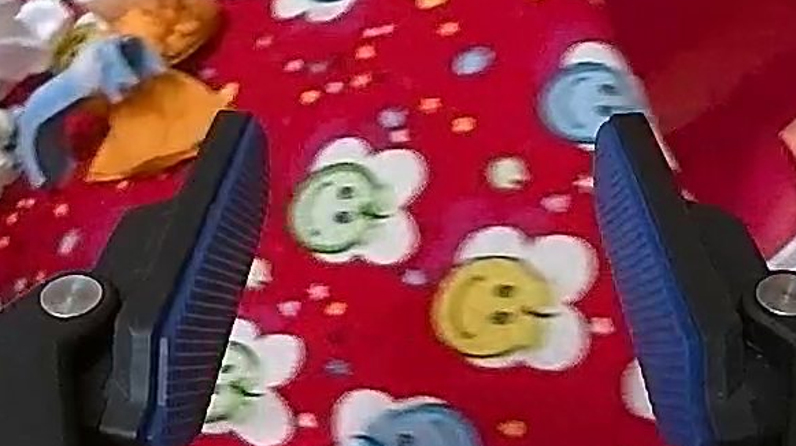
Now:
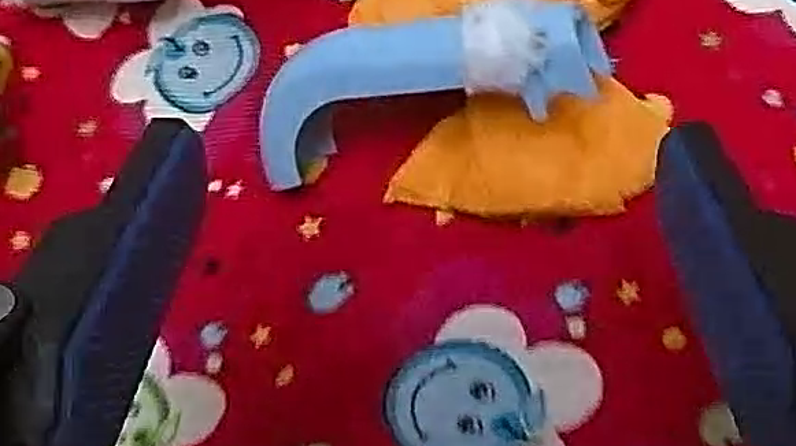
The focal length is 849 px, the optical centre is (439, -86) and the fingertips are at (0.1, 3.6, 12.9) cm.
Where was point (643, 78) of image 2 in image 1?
[220, 76]
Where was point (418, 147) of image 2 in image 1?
[100, 147]
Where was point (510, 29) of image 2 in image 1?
[89, 56]
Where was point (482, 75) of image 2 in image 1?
[83, 85]
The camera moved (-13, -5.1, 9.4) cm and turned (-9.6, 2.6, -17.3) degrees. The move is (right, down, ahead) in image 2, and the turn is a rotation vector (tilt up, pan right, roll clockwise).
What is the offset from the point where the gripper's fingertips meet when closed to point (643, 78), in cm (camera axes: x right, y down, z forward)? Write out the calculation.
Match in image 1: (220, 76)
Lens distortion: small
With the camera's turn undone = (220, 76) rotated by (9.6, -2.6, 17.3) degrees = (164, -143)
Parallax in x = 164 - 643 = -479 px
Pixels from centre = 164 - 439 = -275 px
Depth = (focal length * move right - pixels from centre * move ahead) / parallax = (849 * (-13) - (-275) * 9.4) / (-479) = (-11037 - (-2585)) / (-479) = -8452 / (-479) = 17.6 cm
Right of the camera ~ 4.4 cm
Down from the camera ~ 3.5 cm
From the fingertips = (right, down, depth) - fingertips = (4.4, 3.5, 17.6) - (0.1, 3.6, 12.9) = (4.3, -0.1, 4.7) cm
Between the fingers? no
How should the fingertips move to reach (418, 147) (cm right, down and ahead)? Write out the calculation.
Match in image 1: (100, 147)
Lens distortion: too large to triangulate
Depth by eye ~ 16.3 cm
Right of the camera = (x - centre x) * depth / focal length = (418 - 439) * 16.3 / 849 = -0.4 cm
Down from the camera = (y - centre y) * depth / focal length = (147 - (-86)) * 16.3 / 849 = 4.5 cm
From the fingertips = (right, down, depth) - fingertips = (-0.4, 4.5, 16.3) - (0.1, 3.6, 12.9) = (-0.5, 0.9, 3.4) cm
Between the fingers? no
